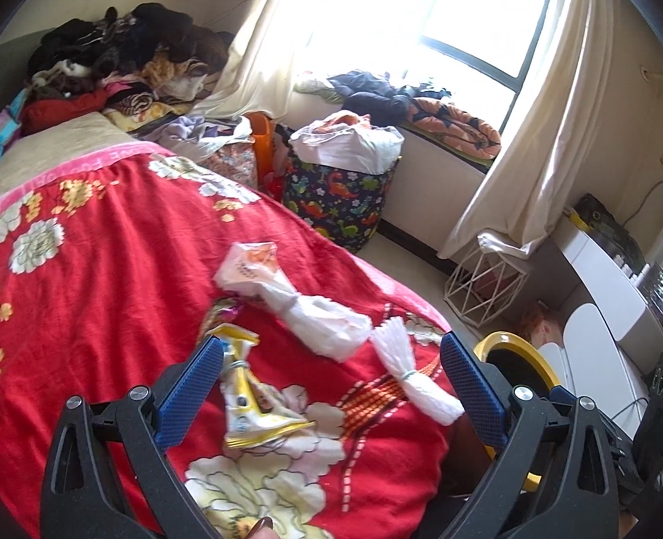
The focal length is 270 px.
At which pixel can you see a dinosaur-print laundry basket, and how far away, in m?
(346,192), 1.115 m

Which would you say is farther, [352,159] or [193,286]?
[352,159]

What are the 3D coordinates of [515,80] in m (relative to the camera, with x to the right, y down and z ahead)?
(1.393, -1.413, 1.259)

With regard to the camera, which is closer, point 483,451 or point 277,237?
point 483,451

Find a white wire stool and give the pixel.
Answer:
[484, 288]

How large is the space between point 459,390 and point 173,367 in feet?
0.354

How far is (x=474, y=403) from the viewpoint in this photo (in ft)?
0.246

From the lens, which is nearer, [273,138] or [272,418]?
[272,418]

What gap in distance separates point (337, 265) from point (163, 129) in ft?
4.238

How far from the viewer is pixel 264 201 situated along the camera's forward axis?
1.443 feet

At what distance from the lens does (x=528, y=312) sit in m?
1.129

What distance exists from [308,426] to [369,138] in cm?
109.7

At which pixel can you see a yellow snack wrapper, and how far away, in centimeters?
[246, 405], 16.5 centimeters

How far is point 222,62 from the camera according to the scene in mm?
1189

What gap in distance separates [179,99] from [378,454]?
1731 millimetres

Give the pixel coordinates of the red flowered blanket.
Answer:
[90, 266]

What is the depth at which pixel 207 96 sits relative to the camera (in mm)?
1234

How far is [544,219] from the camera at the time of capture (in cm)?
91.5

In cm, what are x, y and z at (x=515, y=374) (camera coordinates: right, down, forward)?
(33.3, 19.2, 37.3)

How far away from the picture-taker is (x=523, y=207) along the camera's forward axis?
1.021 m

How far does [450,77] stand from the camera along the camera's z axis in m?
1.504
